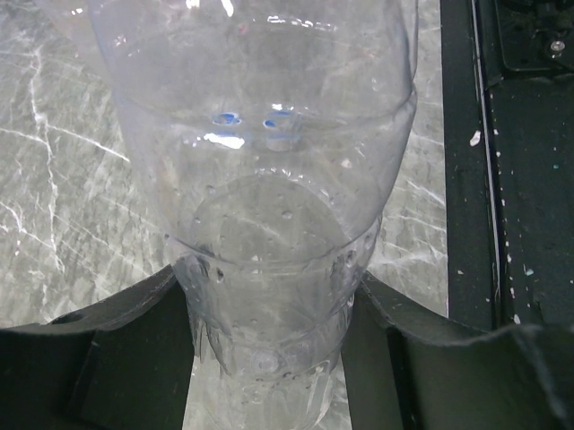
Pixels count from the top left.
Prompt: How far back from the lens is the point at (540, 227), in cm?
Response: Somewhere near 22.7 centimeters.

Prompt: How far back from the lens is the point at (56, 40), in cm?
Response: Somewhere near 47.0 centimeters.

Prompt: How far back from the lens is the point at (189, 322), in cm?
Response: Somewhere near 12.5 centimeters.

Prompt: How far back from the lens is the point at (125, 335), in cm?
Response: Somewhere near 7.4 centimeters.

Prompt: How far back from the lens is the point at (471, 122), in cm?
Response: Somewhere near 28.2 centimeters.

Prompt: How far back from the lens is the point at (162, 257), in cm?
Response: Somewhere near 27.9 centimeters.

